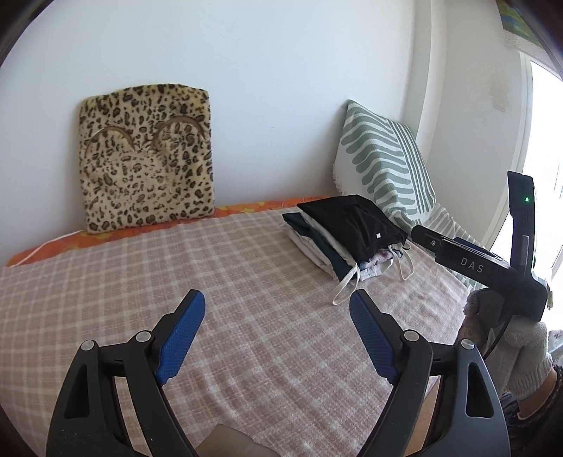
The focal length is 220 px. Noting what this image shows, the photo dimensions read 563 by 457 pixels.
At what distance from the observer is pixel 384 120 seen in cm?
79.1

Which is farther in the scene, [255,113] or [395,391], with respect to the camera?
[255,113]

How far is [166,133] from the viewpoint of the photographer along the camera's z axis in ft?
1.304

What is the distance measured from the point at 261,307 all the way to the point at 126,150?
426 millimetres

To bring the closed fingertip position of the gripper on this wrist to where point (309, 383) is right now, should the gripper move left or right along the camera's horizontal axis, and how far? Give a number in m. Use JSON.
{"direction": "right", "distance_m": 0.036}

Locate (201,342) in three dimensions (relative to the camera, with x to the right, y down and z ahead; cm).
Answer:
(-9.4, 13.4, 23.0)

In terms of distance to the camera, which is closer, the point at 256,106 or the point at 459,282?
the point at 459,282

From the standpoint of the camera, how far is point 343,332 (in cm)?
27.0

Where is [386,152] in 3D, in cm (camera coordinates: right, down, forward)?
(40.6, -30.1, 69.6)

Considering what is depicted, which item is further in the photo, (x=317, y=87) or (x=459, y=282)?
(x=317, y=87)

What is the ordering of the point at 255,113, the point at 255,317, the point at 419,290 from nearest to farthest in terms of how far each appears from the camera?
the point at 255,317, the point at 419,290, the point at 255,113

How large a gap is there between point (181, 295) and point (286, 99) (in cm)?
58.5

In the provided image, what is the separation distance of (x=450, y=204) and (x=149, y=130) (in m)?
1.579

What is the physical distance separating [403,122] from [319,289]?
1099mm

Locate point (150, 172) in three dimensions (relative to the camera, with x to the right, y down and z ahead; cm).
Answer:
(-28.2, -13.4, 40.8)

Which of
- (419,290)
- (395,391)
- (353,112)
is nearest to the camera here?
(395,391)

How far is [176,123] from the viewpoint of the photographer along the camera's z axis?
0.400 m

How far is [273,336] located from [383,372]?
212 mm

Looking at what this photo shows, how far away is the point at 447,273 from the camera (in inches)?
16.56

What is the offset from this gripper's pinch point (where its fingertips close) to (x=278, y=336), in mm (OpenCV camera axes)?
(1, 97, 126)

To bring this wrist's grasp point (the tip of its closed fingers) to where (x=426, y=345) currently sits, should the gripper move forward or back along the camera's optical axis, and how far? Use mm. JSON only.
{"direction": "back", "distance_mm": 71}

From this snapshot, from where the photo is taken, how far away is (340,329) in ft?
0.900

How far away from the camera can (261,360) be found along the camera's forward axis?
22.4 cm

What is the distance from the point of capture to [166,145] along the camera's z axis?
1.322ft

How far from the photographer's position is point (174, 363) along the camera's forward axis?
0.067 m

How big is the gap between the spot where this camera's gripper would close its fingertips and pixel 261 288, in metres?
0.203

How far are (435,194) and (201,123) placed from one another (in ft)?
4.656
